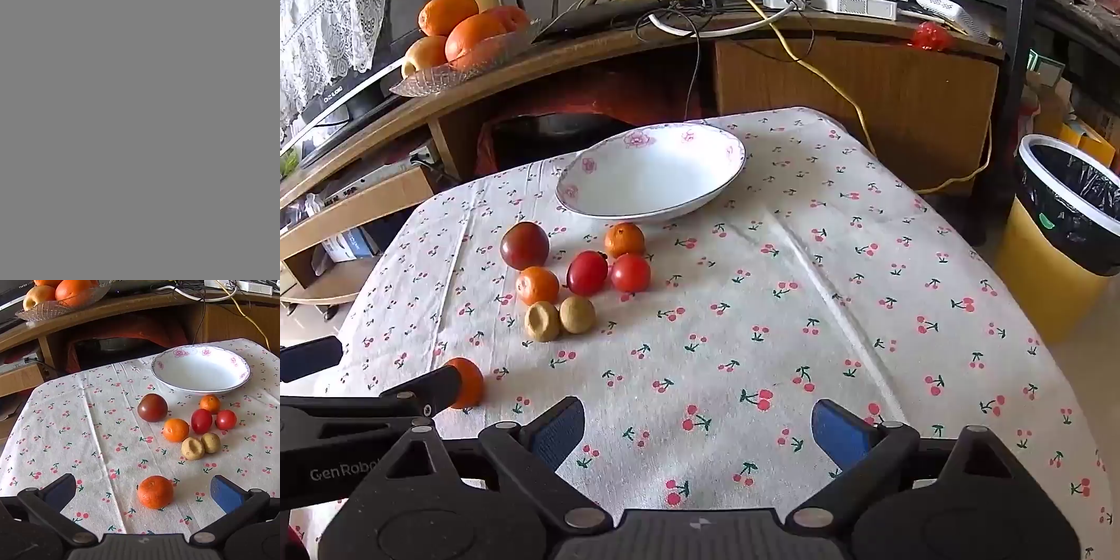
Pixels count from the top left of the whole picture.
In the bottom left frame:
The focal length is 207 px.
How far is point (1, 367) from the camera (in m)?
0.433
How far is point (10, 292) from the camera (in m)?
0.450
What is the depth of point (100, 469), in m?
0.246
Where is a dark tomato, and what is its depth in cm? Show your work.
Position in the image: (152, 408)
Opposite edges: (140, 401), (166, 415)
Size in the image = sqrt((166 - 140)^2 + (415 - 401)^2) = 30 px
True size ≈ 4.1 cm
Distance = focal length * true size / size in the image = 207 * 4.1 / 30 = 28.3 cm
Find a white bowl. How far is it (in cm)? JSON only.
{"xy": [199, 370], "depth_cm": 38.3}
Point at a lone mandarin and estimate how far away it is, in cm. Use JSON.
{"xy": [155, 492], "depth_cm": 18.8}
